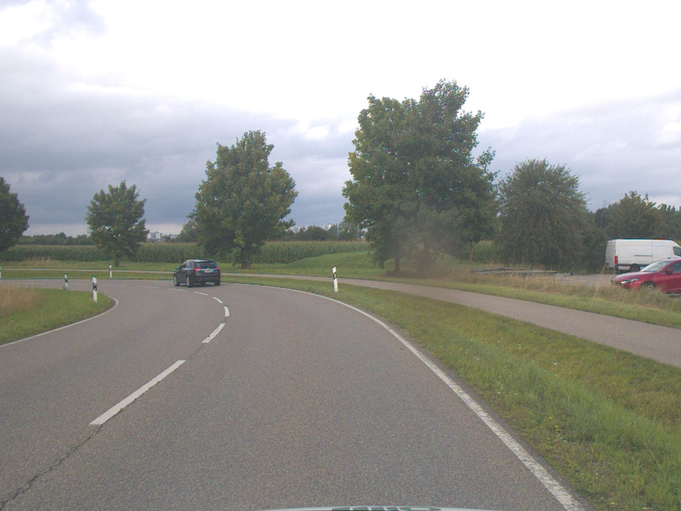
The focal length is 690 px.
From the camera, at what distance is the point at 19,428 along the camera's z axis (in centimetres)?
624

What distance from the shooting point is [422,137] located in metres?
38.8

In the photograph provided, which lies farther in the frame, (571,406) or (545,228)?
(545,228)

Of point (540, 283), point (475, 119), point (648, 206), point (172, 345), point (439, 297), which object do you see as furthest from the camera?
point (648, 206)

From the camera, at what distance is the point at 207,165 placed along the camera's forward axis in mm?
58205

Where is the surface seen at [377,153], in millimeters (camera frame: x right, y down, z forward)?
(2190, -5713, 40459)

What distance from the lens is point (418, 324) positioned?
1403cm

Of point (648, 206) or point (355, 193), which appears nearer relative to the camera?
point (355, 193)

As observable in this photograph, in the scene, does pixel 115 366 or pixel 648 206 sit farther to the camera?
pixel 648 206

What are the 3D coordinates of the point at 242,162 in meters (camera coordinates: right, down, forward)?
(-8.15, -7.41, 57.43)

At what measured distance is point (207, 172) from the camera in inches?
2297

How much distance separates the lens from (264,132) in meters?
58.4

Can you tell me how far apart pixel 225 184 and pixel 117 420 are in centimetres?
5101

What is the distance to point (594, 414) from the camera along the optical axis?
624 cm

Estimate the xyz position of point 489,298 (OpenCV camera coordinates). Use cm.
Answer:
(525, 145, 2408)

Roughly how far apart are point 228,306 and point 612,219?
47.4 metres

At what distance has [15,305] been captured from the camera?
2337cm

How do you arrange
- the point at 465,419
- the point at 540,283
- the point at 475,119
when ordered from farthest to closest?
the point at 475,119 > the point at 540,283 > the point at 465,419

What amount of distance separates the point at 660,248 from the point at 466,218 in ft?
72.1

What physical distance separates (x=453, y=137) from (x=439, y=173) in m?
5.08

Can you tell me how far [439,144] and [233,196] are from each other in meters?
22.8

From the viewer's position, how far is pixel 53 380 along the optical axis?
857 cm

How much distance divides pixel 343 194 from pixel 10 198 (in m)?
49.9
